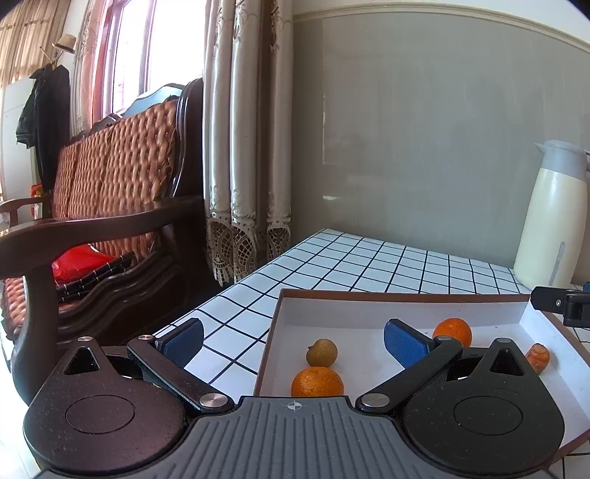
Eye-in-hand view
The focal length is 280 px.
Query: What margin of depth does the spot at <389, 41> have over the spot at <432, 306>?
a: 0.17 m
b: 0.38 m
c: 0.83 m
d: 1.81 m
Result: a
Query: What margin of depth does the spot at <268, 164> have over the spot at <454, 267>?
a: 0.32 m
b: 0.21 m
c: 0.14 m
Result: c
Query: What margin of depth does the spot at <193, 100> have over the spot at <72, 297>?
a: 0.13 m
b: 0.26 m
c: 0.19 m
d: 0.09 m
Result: d
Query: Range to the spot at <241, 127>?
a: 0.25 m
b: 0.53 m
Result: b
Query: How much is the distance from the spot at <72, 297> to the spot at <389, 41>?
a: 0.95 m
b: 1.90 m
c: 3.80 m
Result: a
